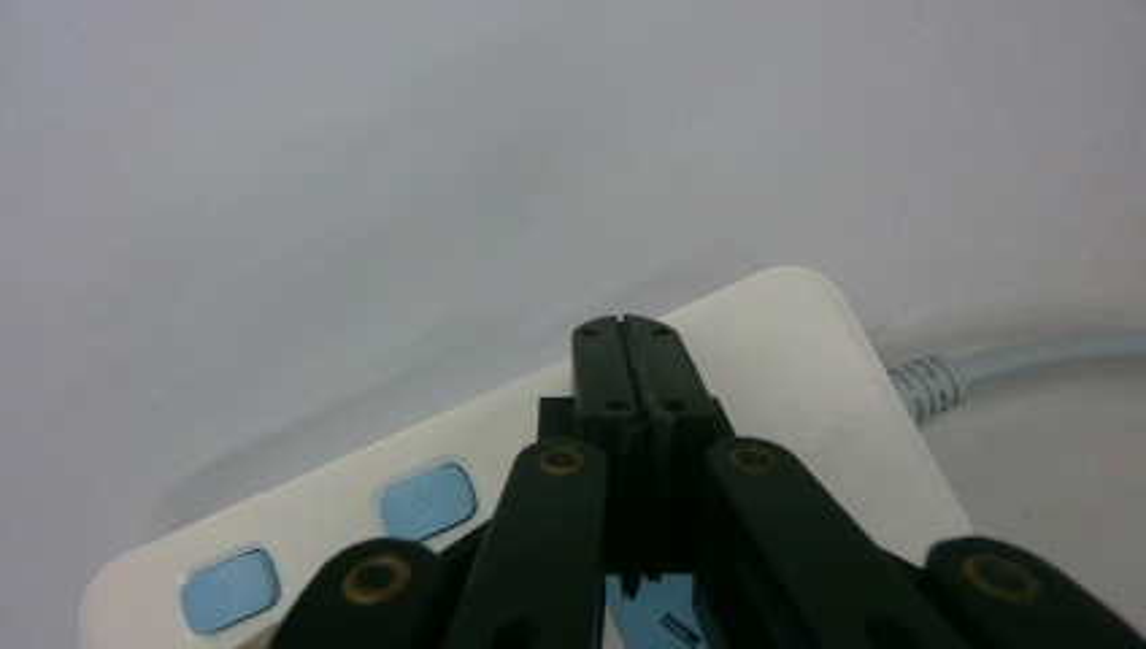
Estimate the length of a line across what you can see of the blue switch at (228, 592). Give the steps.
Physical size ≈ 1.9 cm
Opposite edges: (185, 612), (274, 572)
Size in the image = √((274 − 185)² + (612 − 572)²) = 98 px
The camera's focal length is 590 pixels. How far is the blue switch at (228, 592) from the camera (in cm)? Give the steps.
Distance = focal length × physical size ÷ size in the image = 590 × 1.9 ÷ 98 = 11.4 cm
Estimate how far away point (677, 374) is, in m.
0.09
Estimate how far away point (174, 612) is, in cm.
11.4
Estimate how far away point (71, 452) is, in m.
0.15
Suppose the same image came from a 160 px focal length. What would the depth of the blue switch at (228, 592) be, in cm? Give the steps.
Distance = focal length × physical size ÷ size in the image = 160 × 1.9 ÷ 98 = 3.1 cm
